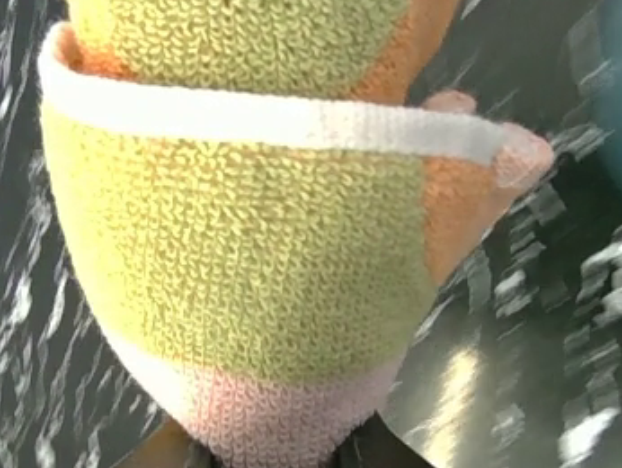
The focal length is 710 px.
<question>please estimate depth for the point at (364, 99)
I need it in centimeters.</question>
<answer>The camera sees the point at (364, 99) at a depth of 9.0 cm.</answer>
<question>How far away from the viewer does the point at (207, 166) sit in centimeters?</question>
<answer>The estimated depth of the point at (207, 166) from the camera is 8.3 cm.</answer>
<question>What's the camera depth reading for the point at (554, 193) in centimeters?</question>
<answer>The range from the camera to the point at (554, 193) is 36.9 cm.</answer>
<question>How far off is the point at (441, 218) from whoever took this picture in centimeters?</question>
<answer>The point at (441, 218) sits 9.4 cm from the camera.</answer>
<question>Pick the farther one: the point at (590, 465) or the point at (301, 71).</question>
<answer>In terms of distance to the camera, between the point at (590, 465) and the point at (301, 71) the larger belongs to the point at (590, 465).</answer>
